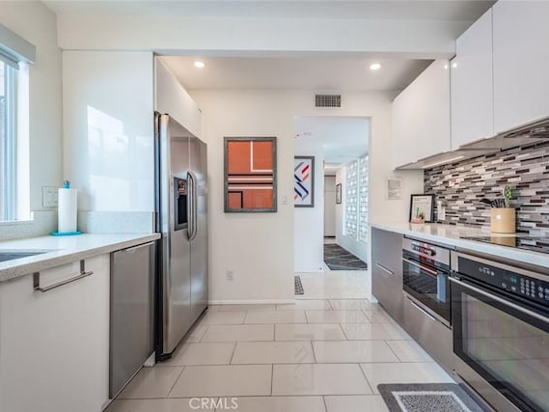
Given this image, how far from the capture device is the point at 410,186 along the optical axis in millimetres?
3293

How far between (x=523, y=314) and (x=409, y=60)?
2.30 meters

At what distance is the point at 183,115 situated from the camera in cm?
275

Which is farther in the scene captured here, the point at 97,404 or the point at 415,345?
the point at 415,345

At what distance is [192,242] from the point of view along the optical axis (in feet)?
8.54

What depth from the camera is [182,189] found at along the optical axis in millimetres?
2382

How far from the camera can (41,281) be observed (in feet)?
3.83

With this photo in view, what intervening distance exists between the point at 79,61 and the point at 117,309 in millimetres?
1829

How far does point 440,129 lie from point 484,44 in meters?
0.65

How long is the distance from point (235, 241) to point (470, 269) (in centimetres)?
238

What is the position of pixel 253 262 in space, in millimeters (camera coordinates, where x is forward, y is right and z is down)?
(3361, -243, 665)

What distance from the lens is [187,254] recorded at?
2.49 metres

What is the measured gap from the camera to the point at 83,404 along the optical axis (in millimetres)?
1375

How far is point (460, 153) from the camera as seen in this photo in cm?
231

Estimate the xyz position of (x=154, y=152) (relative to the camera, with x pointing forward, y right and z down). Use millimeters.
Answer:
(2165, -883, -394)

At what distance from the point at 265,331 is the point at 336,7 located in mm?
2673

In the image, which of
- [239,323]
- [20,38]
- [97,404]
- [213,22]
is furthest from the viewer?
[239,323]

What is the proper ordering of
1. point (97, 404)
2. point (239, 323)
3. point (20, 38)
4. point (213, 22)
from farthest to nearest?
point (239, 323) → point (213, 22) → point (20, 38) → point (97, 404)

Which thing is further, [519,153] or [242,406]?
[519,153]

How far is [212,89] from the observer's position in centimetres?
333

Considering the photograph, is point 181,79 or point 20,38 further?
point 181,79

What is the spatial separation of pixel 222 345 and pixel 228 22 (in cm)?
254

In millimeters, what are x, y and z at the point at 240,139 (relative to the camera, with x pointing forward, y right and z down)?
(3342, -386, -772)
